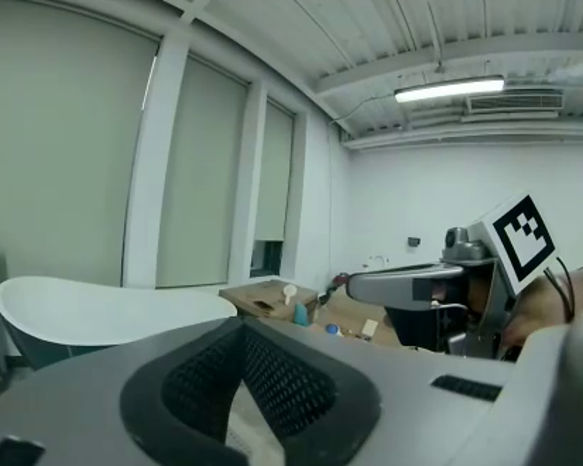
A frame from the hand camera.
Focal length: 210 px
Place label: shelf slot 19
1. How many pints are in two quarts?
Four pints
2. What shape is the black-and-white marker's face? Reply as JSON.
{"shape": "square"}
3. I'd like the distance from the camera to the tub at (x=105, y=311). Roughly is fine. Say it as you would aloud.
ninety-three centimetres
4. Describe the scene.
A wide-angle view shows a bright room with white walls, tall windows covered by pale blinds and a ceiling light that is on. A white bathtub stands on the left, with a brown surface holding small items further back. A grey device with a black-and-white marker is on the right, and dark gripper parts fill the foreground.
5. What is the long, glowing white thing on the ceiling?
It is a ceiling light.
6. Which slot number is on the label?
Slot 19
